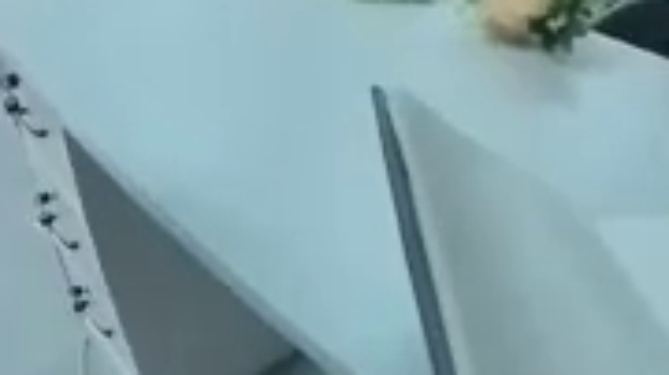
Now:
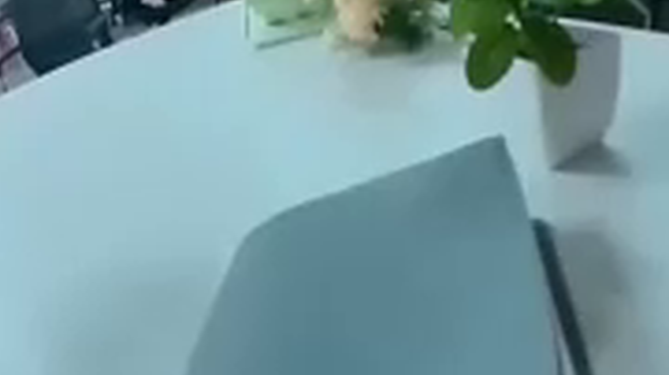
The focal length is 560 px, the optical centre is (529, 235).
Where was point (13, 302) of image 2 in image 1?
[310, 221]
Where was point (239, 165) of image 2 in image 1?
[479, 123]
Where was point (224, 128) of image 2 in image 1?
[413, 79]
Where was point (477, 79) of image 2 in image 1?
out of view
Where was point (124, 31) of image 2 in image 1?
out of view
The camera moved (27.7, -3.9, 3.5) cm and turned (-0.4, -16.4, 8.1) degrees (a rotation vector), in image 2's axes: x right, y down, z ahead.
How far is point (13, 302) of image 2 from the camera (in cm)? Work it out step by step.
Same point in image 1: (310, 221)
Lens distortion: too large to triangulate
Depth by eye ≈ 26.4 cm
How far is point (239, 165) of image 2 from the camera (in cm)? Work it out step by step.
Same point in image 1: (479, 123)
Lens distortion: too large to triangulate
Depth by eye ≈ 37.6 cm
